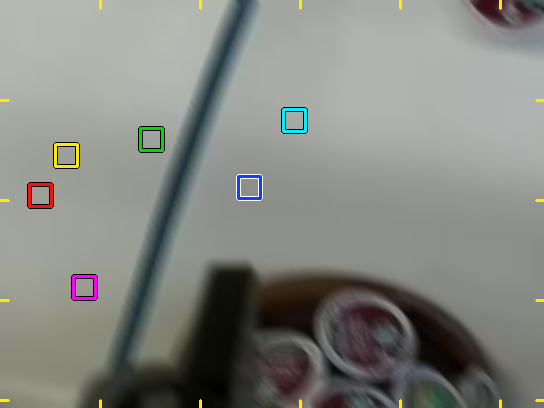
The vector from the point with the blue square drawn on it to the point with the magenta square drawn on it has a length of 11.2 cm.
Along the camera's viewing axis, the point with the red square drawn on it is 51.3 cm out.
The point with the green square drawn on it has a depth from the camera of 48.5 cm.
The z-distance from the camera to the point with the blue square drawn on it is 49.7 cm.
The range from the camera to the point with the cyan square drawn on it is 47.4 cm.
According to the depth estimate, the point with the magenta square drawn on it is 54.2 cm from the camera.
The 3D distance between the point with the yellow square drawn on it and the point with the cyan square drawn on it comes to 11.4 cm.
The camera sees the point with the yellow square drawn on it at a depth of 49.8 cm.
